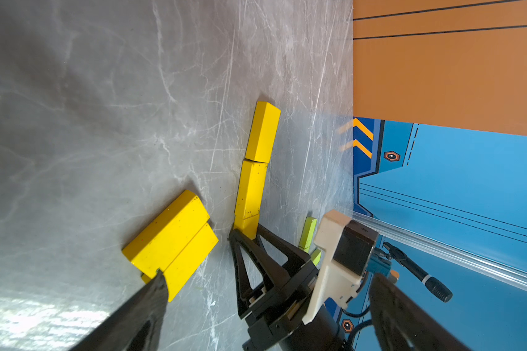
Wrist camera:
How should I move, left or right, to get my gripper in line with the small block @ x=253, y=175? Left.
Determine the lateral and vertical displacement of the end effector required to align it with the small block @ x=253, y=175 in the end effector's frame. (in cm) Left by 1.8 cm / down by 2.1 cm.
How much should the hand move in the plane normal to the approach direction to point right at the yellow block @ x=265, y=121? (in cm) Left by 0.5 cm / up by 2.9 cm.
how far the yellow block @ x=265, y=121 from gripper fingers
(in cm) Roughly 16.1 cm.
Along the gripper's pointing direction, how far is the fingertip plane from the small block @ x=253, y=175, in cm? Roughly 13.6 cm.
